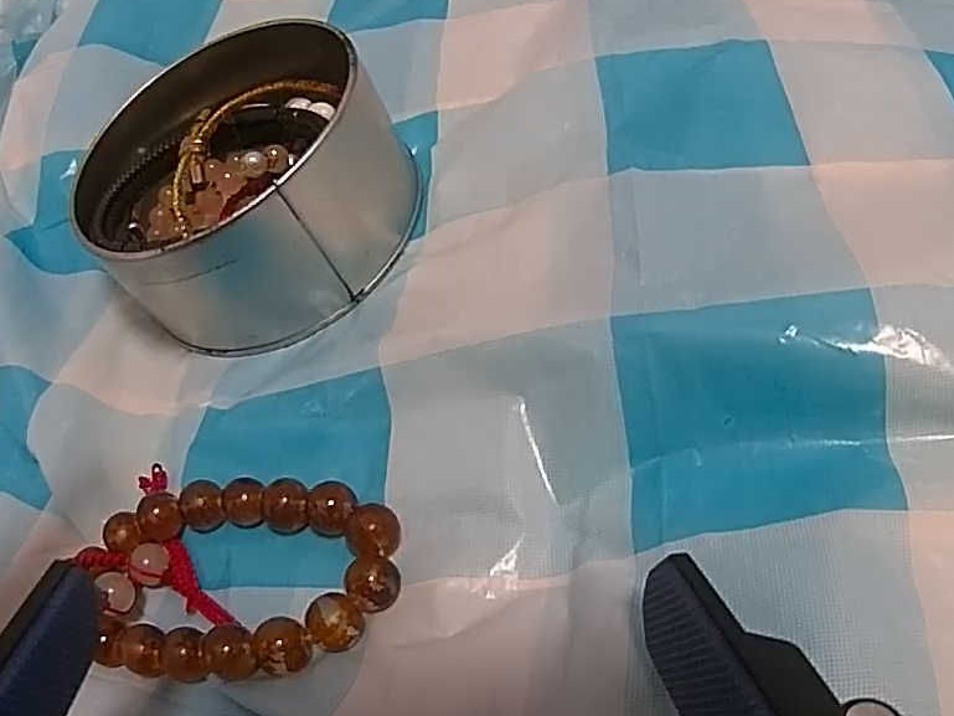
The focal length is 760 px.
A straight line from the blue-and-white checked plastic sheet located at (887,238) to the round tin located at (294,256) would be 14.7cm long.
In reality, the round tin located at (294,256) is 8.8cm wide.
